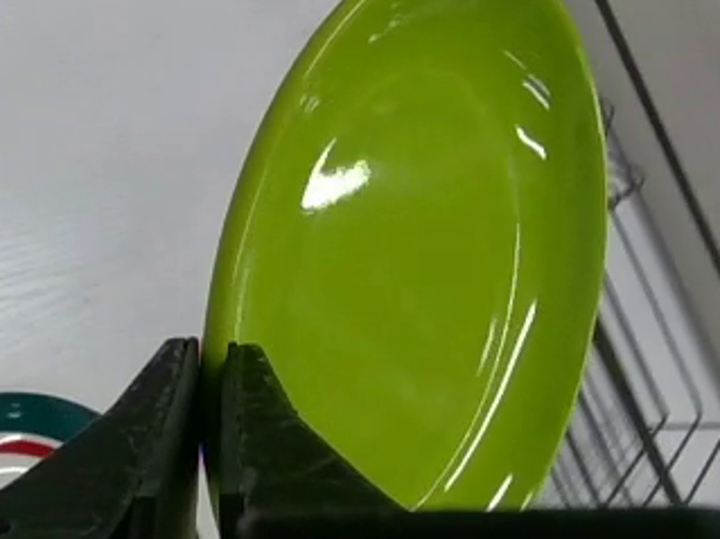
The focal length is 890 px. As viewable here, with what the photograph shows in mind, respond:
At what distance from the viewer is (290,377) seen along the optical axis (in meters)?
0.173

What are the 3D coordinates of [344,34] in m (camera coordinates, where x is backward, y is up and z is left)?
(-0.156, 0.041, 0.003)

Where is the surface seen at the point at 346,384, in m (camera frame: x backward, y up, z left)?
(-0.187, -0.024, 0.003)

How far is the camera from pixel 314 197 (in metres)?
0.172

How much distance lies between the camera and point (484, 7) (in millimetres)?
188

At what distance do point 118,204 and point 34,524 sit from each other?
41.2 cm

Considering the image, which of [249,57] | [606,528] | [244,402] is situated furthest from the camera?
[249,57]

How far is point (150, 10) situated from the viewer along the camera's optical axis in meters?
0.525

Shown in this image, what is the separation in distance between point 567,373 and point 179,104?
1.145 feet

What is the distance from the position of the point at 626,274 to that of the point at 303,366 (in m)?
0.797

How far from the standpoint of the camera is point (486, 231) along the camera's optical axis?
21.7cm

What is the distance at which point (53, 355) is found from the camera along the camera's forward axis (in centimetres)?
41.0

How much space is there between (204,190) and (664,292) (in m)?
0.626

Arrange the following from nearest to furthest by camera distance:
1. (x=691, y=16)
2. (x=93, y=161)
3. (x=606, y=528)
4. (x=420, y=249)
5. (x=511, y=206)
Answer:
(x=606, y=528)
(x=420, y=249)
(x=511, y=206)
(x=93, y=161)
(x=691, y=16)

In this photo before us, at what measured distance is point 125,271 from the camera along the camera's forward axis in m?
0.457

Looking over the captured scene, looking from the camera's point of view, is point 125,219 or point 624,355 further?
point 624,355

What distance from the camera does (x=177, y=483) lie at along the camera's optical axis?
0.328 feet

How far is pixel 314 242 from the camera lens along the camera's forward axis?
6.84 inches

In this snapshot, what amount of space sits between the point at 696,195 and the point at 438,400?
846 mm

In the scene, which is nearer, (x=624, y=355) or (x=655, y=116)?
(x=624, y=355)

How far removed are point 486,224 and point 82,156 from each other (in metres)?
0.301

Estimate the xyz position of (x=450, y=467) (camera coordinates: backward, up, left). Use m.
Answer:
(-0.221, -0.049, -0.021)

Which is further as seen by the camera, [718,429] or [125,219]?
[718,429]
